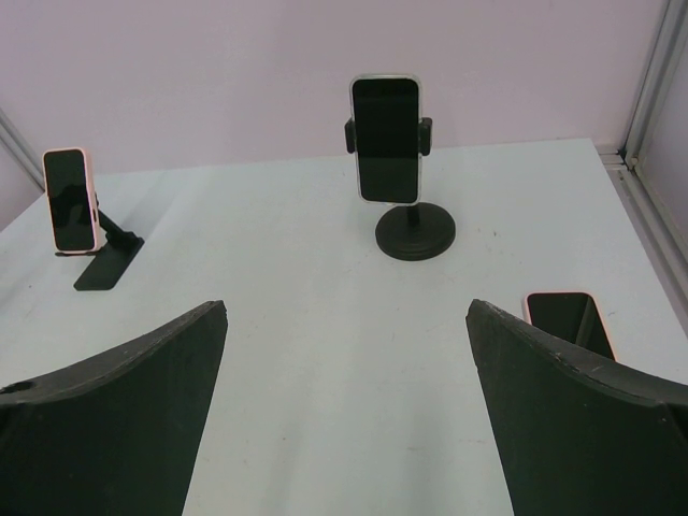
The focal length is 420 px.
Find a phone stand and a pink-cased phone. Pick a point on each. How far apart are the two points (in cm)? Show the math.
Phone stand: pixel (115, 255), depth: about 68.4 cm
Pink-cased phone: pixel (84, 153), depth: about 58.6 cm
Offset in the image plane: about 14.3 cm
Depth offset = 68.4 - 58.6 = 9.8 cm
Straight-line distance = sqrt(offset in the image plane^2 + depth offset^2) = sqrt(14.3^2 + 9.8^2) = 17.3 cm
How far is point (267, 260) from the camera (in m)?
0.614
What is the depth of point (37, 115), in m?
0.847
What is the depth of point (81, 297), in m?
0.636
